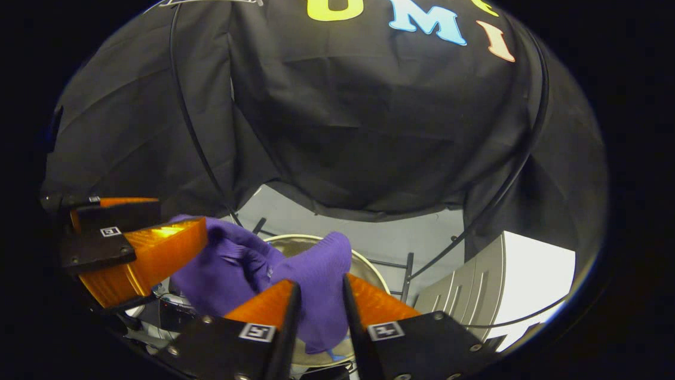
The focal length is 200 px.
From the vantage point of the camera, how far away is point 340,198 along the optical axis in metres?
1.18

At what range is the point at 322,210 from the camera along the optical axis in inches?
51.89

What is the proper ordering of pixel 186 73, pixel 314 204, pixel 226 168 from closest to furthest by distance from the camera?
1. pixel 186 73
2. pixel 226 168
3. pixel 314 204

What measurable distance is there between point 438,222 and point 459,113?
93.7cm

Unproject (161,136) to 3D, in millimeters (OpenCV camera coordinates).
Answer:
(-766, -273, 542)

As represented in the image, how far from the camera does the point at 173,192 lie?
2.375 feet

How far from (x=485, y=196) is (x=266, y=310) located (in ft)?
4.13

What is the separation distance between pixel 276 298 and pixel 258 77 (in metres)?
0.89

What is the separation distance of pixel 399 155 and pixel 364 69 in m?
0.49

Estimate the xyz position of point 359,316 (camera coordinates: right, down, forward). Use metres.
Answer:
(0.013, 0.077, 0.081)

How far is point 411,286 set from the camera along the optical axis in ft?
3.30

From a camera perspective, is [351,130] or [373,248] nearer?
[351,130]

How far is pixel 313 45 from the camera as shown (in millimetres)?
517

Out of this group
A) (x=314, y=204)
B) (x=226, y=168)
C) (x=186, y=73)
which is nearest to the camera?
(x=186, y=73)

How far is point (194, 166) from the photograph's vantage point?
759 mm

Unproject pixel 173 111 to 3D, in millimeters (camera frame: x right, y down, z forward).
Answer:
(-703, -396, 534)

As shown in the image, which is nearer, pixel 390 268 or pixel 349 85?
pixel 349 85

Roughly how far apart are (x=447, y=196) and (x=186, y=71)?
1708 millimetres

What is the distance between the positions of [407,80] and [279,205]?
131.8 cm

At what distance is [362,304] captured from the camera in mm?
94

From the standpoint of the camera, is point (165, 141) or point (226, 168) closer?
point (165, 141)

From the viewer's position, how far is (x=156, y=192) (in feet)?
2.10

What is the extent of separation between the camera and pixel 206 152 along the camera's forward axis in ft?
2.58
